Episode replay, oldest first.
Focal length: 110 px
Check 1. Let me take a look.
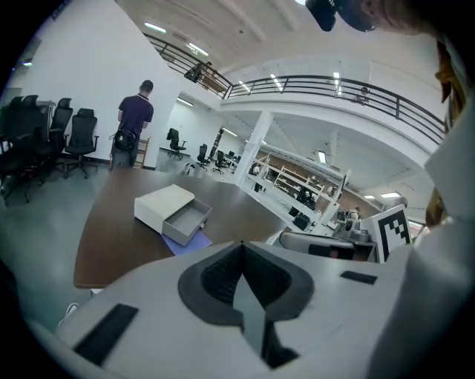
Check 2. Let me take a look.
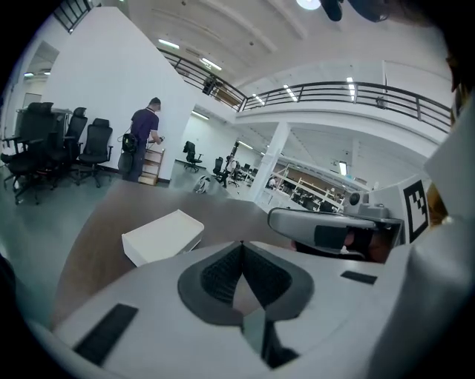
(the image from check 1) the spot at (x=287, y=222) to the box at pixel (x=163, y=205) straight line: 2.27 m.
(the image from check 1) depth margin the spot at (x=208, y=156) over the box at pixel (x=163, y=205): 5.68 m.
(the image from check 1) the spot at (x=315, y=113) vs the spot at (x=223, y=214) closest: The spot at (x=223, y=214).
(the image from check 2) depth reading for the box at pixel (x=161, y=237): 0.28 m.
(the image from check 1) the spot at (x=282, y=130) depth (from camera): 3.90 m.
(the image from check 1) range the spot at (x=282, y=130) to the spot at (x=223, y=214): 4.37 m.
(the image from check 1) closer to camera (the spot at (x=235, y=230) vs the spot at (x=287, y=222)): The spot at (x=235, y=230).
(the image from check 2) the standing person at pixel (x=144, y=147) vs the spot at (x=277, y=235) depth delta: 0.60 m.
